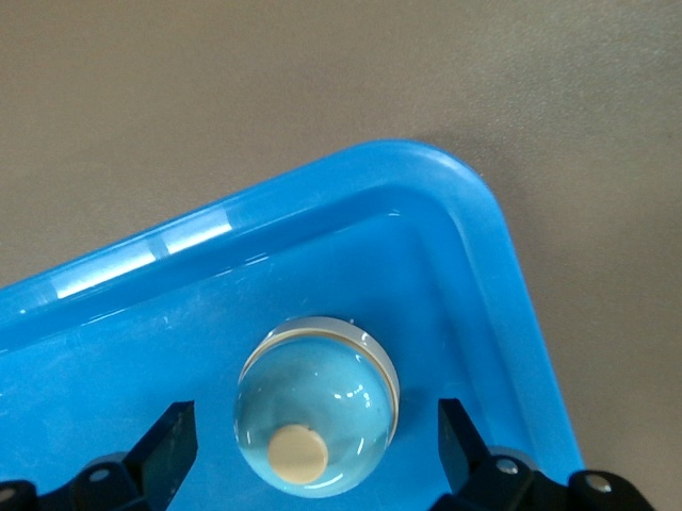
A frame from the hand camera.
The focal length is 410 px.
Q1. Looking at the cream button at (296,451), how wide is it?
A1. roughly 0.019 m

